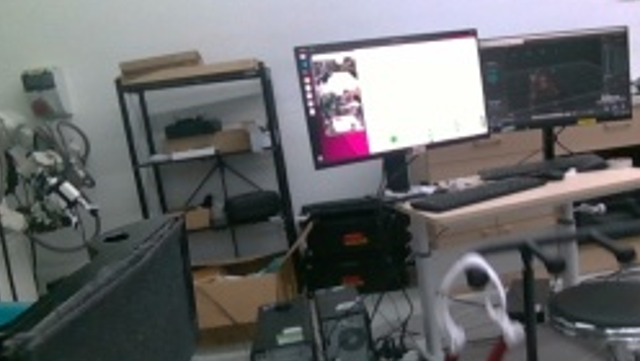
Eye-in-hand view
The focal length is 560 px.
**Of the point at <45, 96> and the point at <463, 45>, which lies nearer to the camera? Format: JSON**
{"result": "point at <463, 45>"}

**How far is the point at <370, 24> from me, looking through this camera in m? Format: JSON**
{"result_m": 3.1}

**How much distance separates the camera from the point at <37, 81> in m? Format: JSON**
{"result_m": 3.1}

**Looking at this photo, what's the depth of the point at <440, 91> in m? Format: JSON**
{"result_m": 1.8}

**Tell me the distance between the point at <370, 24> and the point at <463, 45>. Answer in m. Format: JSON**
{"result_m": 1.3}

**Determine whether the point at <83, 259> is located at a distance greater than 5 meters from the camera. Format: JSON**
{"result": false}

